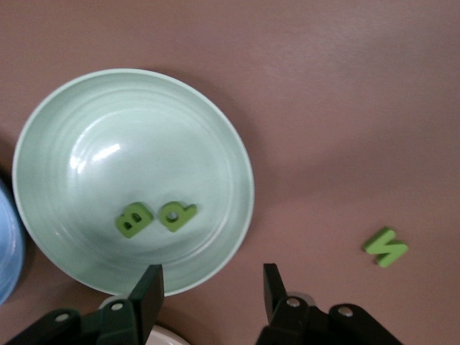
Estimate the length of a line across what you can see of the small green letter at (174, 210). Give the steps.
True size ≈ 2.3 cm
Endpoints: (168, 203), (185, 222)
Apparent size = sqrt((185 - 168)^2 + (222 - 203)^2) = 25 px
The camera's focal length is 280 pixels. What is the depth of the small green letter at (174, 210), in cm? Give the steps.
Depth = focal length * true size / apparent size = 280 * 2.3 / 25 = 25.8 cm
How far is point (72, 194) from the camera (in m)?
0.252
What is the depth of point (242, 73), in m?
0.235
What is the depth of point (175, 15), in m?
0.224
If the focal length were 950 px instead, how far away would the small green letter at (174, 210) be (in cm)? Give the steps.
Depth = focal length * true size / apparent size = 950 * 2.3 / 25 = 87.4 cm
